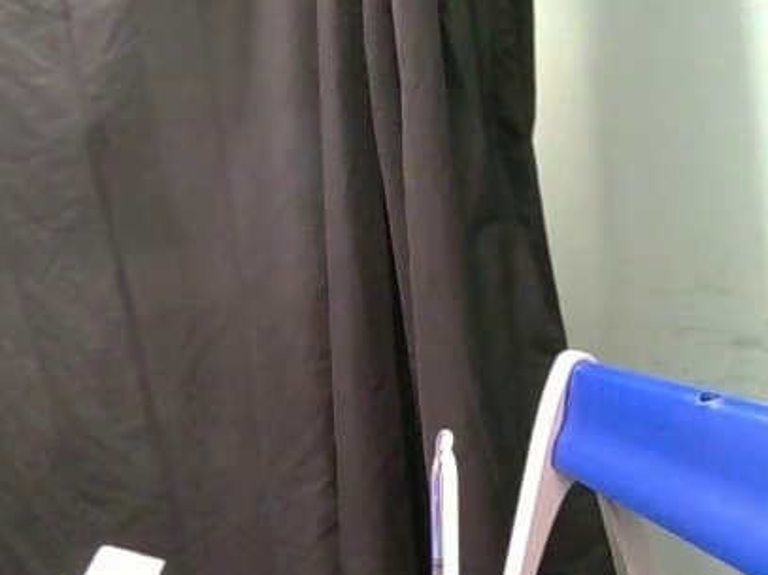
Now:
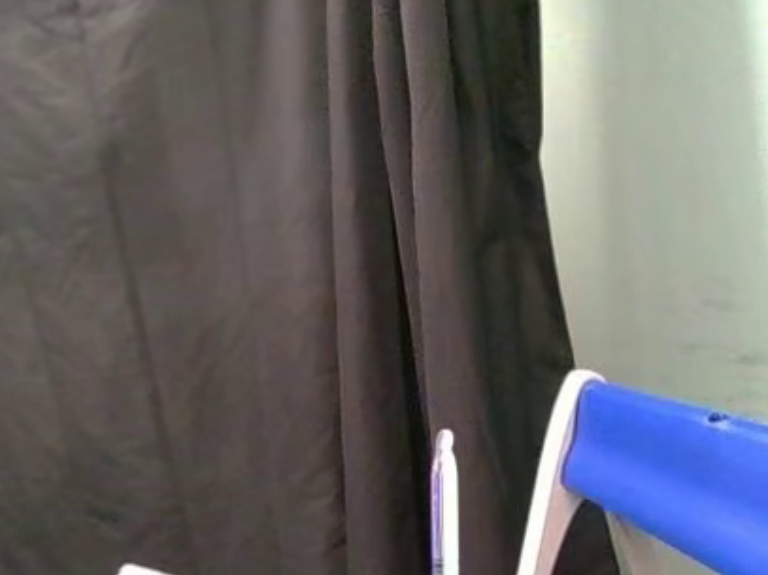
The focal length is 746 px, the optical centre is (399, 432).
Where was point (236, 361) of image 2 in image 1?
[227, 345]
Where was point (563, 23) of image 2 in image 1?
[557, 2]
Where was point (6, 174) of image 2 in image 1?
out of view
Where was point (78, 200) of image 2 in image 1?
[65, 182]
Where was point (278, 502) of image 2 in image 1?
[270, 487]
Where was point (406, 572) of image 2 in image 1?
[398, 557]
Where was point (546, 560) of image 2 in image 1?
[536, 541]
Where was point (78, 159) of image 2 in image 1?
[65, 140]
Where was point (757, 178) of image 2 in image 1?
[752, 159]
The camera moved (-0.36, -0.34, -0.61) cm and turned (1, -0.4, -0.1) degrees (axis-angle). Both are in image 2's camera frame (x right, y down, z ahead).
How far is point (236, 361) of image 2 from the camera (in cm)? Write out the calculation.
Match in image 1: (227, 345)
Lens distortion: small
Corrected for the turn = (227, 345) rotated by (-1, 0.4, 0.1) degrees = (233, 358)
Shift in x = 233 − 236 = -3 px, too small to triangulate
Depth ≈ 118.2 cm
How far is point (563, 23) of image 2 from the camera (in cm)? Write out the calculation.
Match in image 1: (557, 2)
Lens distortion: small
Corrected for the turn = (557, 2) rotated by (-1, 0.4, 0.1) degrees = (562, 19)
Shift in y = 19 − 23 = -4 px, too small to triangulate
Depth ≈ 119.1 cm
